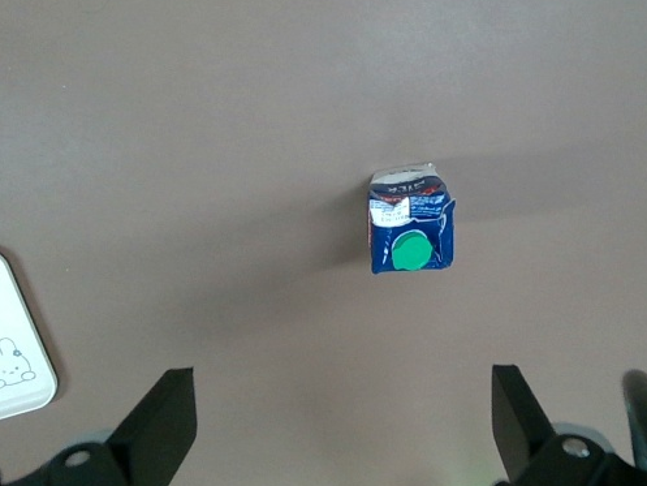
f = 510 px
<question>Where along the depth axis is the milk, counting from the camera?</question>
<answer>approx. 410 mm</answer>
<question>Gripper needs to go left or right to reach the milk?</question>
<answer>right</answer>
